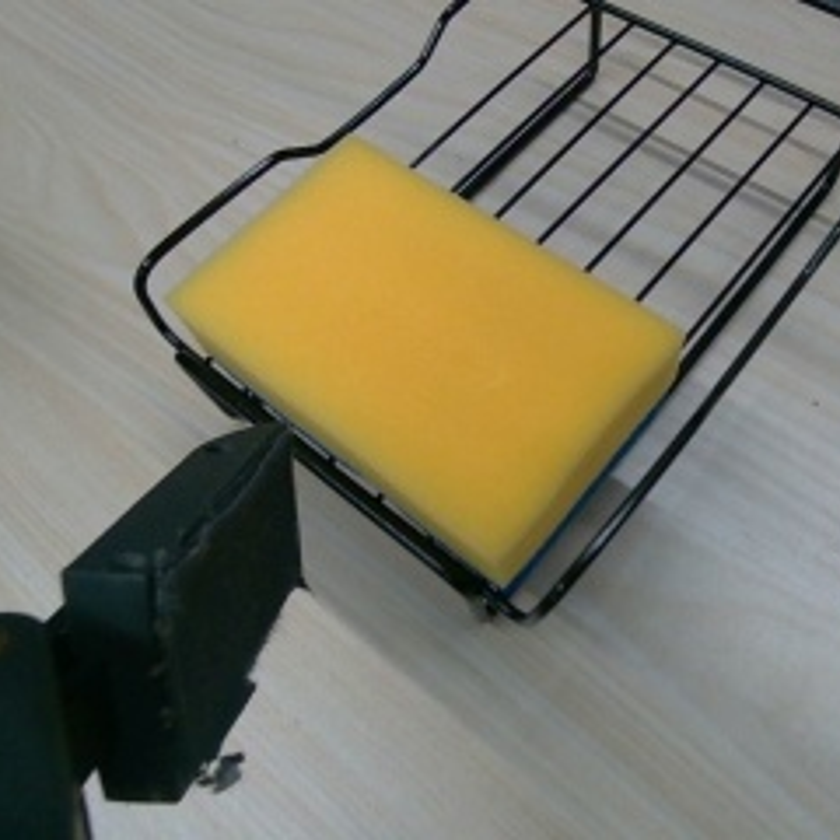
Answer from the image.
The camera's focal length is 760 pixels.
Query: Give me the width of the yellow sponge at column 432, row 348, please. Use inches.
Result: 2.8 in, roughly.
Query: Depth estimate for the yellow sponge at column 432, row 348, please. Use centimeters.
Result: That's 17.9 cm.
